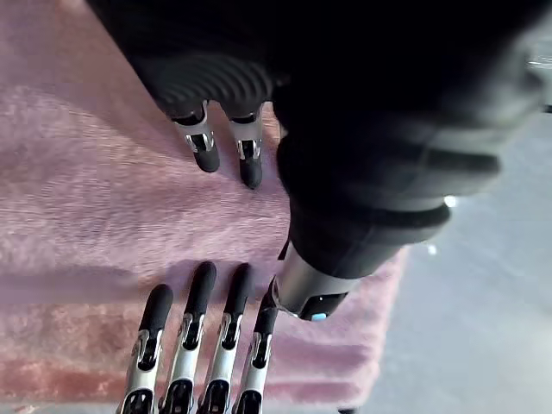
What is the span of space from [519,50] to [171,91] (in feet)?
0.301

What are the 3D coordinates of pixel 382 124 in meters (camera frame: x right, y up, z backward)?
(0.021, 0.020, -0.056)

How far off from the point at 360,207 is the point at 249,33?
51 mm

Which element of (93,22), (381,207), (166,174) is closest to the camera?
(381,207)

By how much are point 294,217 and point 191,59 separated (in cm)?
5.4

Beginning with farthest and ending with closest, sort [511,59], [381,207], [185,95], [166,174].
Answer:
[166,174]
[185,95]
[381,207]
[511,59]

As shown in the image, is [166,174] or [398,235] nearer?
[398,235]

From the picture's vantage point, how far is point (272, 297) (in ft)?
0.439

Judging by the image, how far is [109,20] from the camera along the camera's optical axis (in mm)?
62

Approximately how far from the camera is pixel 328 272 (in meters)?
0.098

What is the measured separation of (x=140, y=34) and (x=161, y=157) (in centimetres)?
11.8

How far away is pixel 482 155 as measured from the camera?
62 mm

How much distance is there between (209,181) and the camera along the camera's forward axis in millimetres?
183

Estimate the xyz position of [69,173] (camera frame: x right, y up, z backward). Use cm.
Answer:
(-13.3, 2.6, -16.0)

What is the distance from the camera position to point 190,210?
7.09 inches

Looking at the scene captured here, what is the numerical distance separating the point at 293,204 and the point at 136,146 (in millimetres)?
138

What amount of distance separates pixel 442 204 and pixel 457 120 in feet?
0.090

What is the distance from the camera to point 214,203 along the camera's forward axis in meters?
0.183

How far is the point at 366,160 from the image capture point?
61 millimetres

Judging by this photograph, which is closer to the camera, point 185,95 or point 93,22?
point 185,95

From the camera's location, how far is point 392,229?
0.235ft

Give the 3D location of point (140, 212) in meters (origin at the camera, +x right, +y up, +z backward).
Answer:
(-0.093, 0.002, -0.168)
